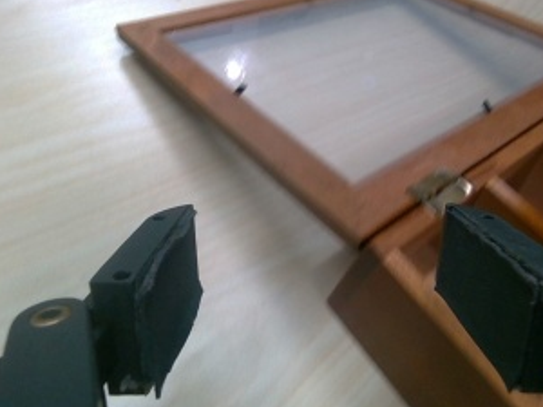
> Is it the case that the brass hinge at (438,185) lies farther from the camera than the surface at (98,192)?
no
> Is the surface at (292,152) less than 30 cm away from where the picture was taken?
yes
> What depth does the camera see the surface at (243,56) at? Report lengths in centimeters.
about 25.2 cm
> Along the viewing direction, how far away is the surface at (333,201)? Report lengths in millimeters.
about 139 mm
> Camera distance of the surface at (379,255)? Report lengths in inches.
about 4.8 in
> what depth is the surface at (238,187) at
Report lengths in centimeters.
about 19.3 cm
